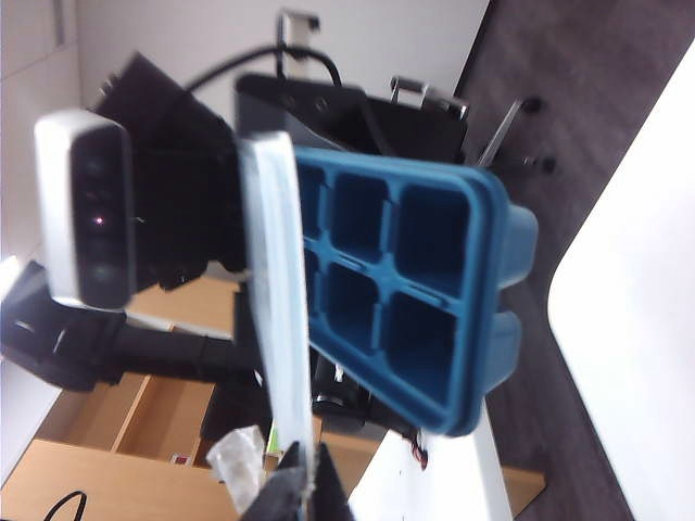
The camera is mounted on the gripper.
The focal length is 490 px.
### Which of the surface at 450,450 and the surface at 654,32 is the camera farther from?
surface at 654,32

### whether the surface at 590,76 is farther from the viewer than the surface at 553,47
no

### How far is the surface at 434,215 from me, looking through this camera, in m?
0.14

